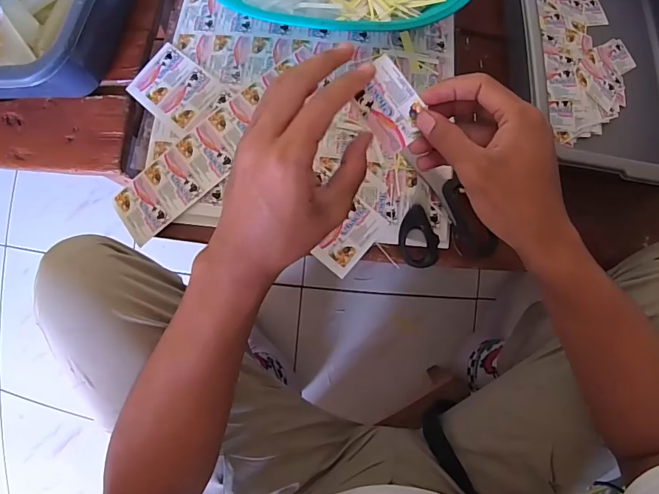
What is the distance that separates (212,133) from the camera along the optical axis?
1.517 feet

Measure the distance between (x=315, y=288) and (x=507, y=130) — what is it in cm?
53.0

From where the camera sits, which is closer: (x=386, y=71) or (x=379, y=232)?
(x=386, y=71)

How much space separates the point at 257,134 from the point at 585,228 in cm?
40.4

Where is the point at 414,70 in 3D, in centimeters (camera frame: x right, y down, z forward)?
(9.7, -19.7, 47.6)

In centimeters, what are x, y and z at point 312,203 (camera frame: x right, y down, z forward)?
(-1.1, -2.8, 28.8)

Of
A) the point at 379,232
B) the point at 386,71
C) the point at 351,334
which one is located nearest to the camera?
the point at 386,71

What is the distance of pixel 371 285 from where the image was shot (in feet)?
2.56

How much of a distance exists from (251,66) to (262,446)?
401mm

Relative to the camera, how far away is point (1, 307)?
0.76m

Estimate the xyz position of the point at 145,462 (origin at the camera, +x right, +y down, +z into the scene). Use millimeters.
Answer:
(-139, 169, 300)

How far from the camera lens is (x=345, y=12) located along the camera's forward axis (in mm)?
421

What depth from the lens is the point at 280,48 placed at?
474 mm

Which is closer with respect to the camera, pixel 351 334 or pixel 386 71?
pixel 386 71

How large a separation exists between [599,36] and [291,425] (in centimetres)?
62.2

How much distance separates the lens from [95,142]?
469 millimetres

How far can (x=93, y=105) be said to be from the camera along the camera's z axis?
1.545ft

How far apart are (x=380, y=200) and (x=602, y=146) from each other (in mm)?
296

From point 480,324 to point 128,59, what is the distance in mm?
692

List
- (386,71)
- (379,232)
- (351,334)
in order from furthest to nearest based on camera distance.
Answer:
(351,334), (379,232), (386,71)

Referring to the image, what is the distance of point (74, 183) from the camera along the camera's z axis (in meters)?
0.77

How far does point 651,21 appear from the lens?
0.49 meters
